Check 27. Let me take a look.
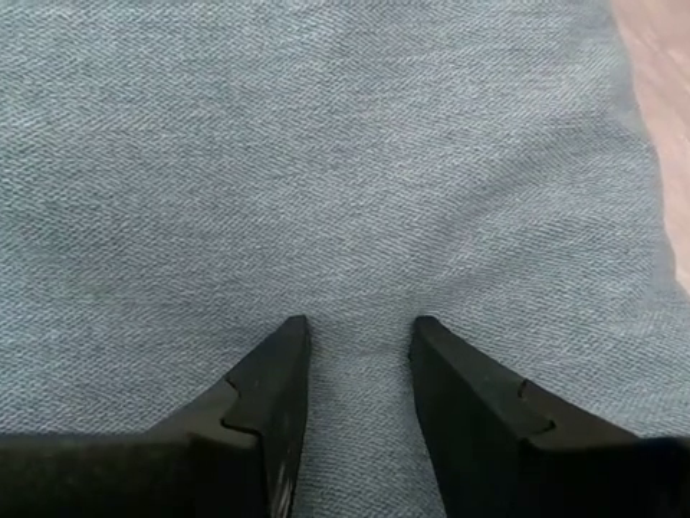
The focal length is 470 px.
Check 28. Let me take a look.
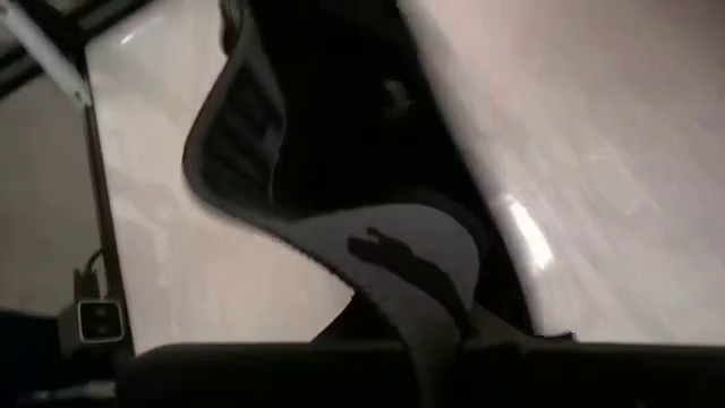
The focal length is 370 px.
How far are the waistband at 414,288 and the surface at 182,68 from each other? Straight line: 510mm.
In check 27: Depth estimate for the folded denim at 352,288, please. The camera is 110mm from the folded denim at 352,288.
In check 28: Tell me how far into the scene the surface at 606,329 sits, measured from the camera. 279mm from the camera.
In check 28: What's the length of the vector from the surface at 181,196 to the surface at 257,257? It comes to 129mm.
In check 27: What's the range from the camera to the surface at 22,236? The depth is 96mm.
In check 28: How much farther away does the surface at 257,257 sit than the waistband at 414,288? Roughly 293mm.
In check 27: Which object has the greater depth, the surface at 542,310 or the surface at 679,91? the surface at 679,91
